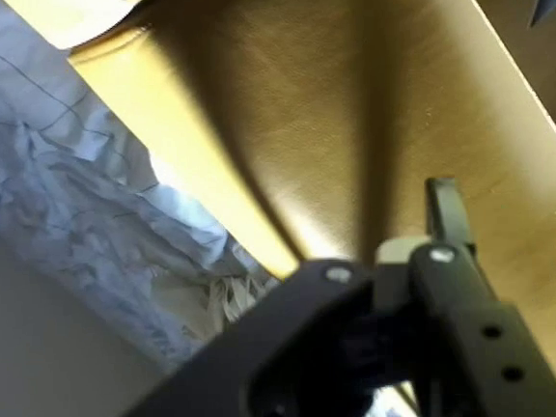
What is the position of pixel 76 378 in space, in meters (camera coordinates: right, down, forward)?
(-0.460, 0.396, 1.802)

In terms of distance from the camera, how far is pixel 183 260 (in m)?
1.43

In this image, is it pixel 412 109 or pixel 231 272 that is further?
pixel 231 272

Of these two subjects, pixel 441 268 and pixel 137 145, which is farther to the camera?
pixel 137 145

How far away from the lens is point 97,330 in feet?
6.05

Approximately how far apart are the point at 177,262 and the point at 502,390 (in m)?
1.38

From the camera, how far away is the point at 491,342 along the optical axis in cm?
9.4

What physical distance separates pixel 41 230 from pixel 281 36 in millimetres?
1291

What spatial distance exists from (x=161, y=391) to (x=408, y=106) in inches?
17.87

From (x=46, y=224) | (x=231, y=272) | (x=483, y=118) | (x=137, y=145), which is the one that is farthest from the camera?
(x=46, y=224)

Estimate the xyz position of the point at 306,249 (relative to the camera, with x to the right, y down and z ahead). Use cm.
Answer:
(2.4, 3.3, 57.8)

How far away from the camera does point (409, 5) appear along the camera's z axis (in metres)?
0.50

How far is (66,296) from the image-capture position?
1806mm

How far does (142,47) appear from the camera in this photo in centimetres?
49.6

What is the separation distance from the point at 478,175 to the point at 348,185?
4.30 inches

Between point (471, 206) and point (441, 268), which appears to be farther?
point (471, 206)

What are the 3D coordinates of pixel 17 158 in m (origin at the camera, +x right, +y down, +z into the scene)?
(-0.476, -0.096, 1.418)

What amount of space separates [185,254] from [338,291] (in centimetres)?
130.0

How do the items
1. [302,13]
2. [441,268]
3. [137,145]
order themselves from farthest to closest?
1. [137,145]
2. [302,13]
3. [441,268]

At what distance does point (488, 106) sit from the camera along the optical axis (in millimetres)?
537

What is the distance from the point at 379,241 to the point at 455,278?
17.68 inches

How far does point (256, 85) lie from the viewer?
504mm

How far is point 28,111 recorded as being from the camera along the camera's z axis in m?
1.14
